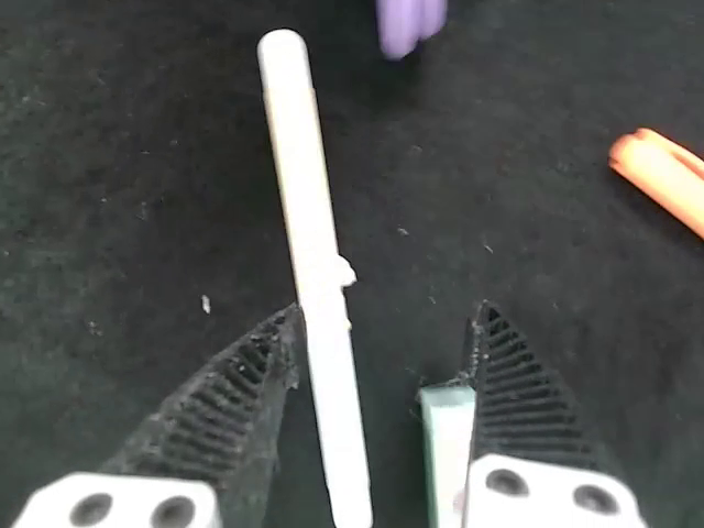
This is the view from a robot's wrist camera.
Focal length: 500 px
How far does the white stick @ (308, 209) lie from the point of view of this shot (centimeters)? About 14.3 cm from the camera.
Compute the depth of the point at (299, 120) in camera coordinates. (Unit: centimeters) Estimated at 14.2 cm.
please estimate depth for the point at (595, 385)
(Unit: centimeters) About 16.3 cm.
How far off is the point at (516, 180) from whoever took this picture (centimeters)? It's roughly 15.8 cm from the lens.
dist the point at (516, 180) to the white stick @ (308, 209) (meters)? I'd say 0.067 m.
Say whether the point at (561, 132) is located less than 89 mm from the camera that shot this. No.
